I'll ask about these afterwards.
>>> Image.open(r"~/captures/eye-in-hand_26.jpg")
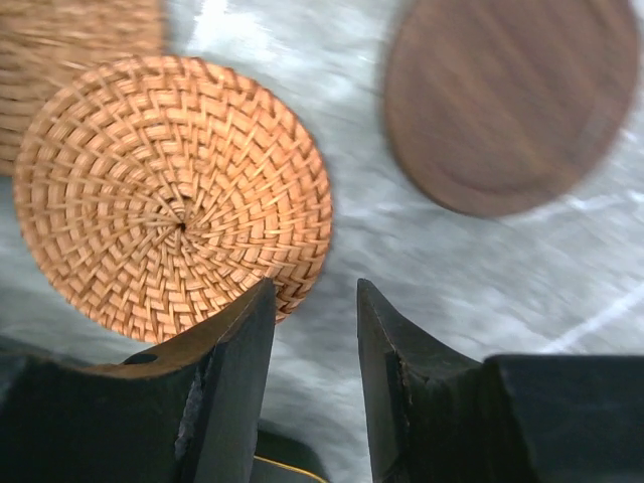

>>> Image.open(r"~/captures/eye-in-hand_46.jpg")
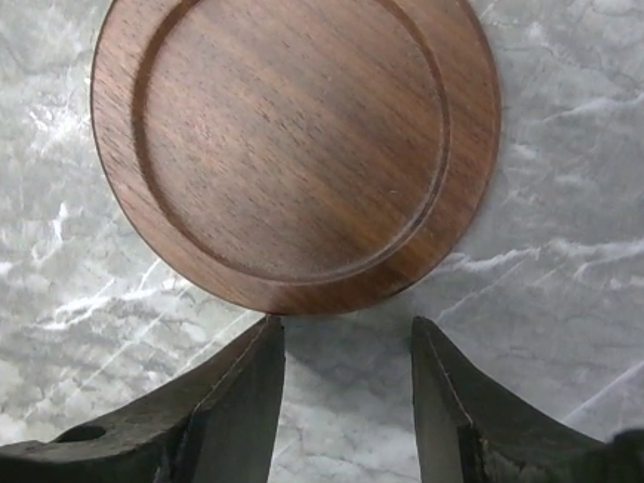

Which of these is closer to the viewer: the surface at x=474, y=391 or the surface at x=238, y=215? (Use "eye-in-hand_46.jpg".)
the surface at x=474, y=391
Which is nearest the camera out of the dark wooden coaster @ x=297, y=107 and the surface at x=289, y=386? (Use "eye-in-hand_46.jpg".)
Should be the dark wooden coaster @ x=297, y=107.
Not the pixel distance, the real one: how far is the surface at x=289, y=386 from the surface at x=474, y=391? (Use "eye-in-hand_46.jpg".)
Just about 7.7 cm.
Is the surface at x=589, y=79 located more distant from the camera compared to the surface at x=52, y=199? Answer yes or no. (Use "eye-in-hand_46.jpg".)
No
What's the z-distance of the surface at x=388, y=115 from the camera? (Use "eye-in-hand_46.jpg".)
I'd estimate 12.4 cm.
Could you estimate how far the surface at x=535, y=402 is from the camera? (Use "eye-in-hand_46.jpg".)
Approximately 15.1 cm.
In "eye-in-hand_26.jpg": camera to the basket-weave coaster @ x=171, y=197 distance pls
I'd estimate 13.5 cm.
